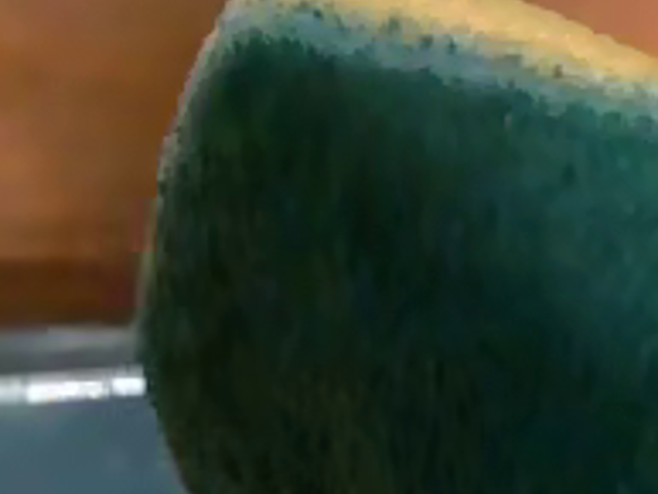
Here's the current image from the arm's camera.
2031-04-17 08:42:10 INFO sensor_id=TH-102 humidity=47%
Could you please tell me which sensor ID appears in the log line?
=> The sensor ID in the log line is TH-102.
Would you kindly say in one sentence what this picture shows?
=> The picture shows a blurry close-up of what looks like a green and yellow sponge in front of a brown surface and a grey-blue area.
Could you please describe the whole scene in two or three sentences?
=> A dark green, rough-textured object with a pale yellow layer along its top edge, which looks like a scouring sponge, fills most of the view. Behind it on the left is a brown, wood-like surface, with a bright, shiny strip and a grey-blue area below it. The image is quite blurry.
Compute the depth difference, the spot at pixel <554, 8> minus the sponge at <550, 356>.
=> ~23.6 cm
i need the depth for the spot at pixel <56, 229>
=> ~29.3 cm
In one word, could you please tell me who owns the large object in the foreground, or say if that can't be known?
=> Unknown
